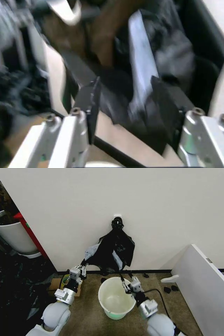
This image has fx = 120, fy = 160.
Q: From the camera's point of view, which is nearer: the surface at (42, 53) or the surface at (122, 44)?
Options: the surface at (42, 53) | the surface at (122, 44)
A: the surface at (122, 44)
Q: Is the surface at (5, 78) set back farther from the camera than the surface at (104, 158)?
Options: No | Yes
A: Yes
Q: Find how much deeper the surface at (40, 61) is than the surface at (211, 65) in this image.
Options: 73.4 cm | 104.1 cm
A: 73.4 cm
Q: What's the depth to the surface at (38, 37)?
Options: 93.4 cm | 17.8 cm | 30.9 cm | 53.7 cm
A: 93.4 cm
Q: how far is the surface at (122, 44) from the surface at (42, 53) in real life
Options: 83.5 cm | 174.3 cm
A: 83.5 cm
